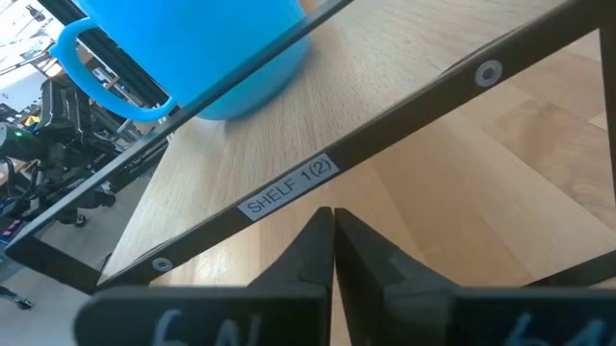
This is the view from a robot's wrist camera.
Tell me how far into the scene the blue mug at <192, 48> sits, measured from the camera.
It's roughly 137 millimeters from the lens.
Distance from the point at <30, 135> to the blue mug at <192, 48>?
My estimate is 747 millimeters.
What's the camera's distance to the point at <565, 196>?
It's roughly 188 millimeters from the lens.
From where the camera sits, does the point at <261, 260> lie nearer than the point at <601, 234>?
No.
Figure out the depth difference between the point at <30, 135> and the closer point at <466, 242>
Close to 453 millimeters.
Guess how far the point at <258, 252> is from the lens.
Close to 320 millimeters.
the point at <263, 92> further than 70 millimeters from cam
Yes.
